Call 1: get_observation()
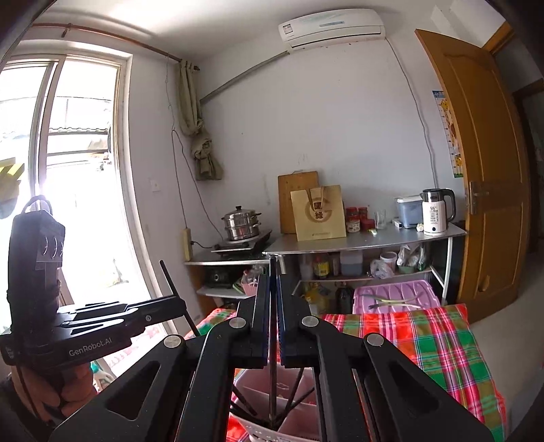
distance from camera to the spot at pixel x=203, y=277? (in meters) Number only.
1.61
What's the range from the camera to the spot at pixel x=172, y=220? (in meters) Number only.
1.39
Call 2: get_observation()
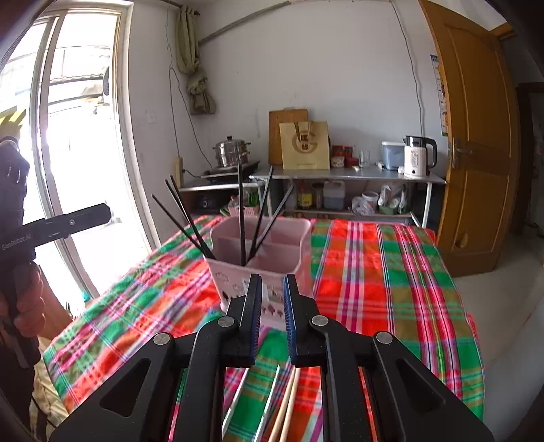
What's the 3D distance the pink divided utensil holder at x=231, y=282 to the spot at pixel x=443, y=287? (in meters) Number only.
0.39
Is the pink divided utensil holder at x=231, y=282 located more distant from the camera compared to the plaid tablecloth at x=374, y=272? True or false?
False.
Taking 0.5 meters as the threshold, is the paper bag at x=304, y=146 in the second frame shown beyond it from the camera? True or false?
True.
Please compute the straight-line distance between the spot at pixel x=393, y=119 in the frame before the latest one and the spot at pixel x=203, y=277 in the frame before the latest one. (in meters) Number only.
1.91
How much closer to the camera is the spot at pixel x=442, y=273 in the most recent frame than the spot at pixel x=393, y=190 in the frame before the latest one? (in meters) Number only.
0.96
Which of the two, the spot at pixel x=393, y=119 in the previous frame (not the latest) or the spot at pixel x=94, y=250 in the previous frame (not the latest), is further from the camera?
spot at pixel x=94, y=250 in the previous frame (not the latest)
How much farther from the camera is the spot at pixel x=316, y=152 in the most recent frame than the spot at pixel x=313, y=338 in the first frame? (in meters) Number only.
1.20
